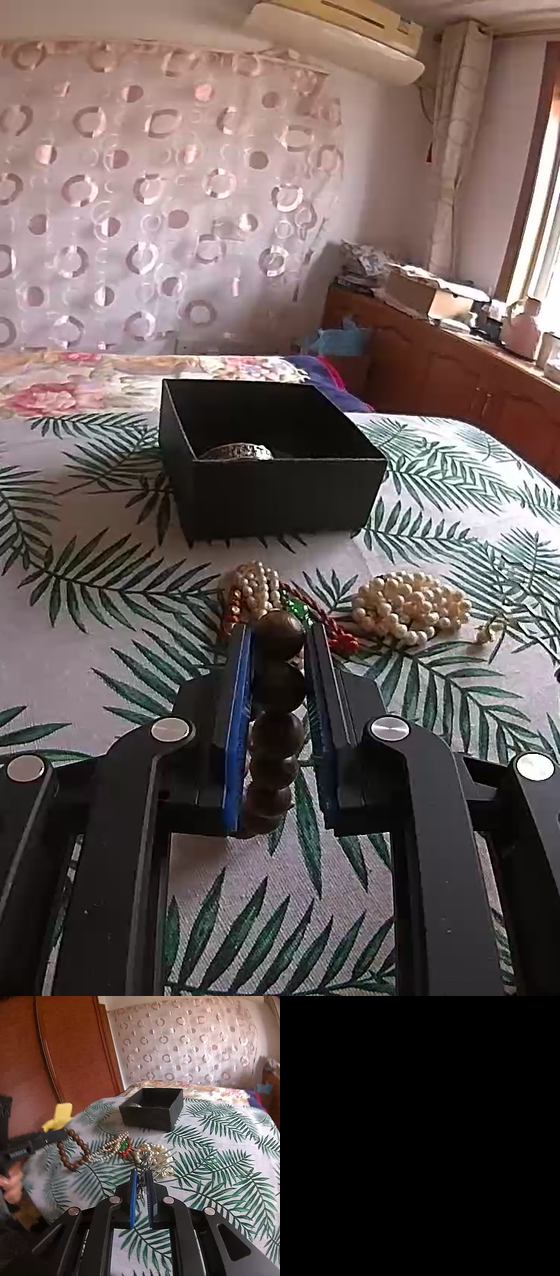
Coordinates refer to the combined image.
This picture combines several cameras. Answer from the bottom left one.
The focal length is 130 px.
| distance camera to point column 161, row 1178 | 201 millimeters. |
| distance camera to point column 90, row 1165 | 254 millimeters. |
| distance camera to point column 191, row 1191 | 169 millimeters. |
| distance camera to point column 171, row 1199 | 76 millimeters. |
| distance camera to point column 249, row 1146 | 201 millimeters. |
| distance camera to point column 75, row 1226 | 53 millimeters. |
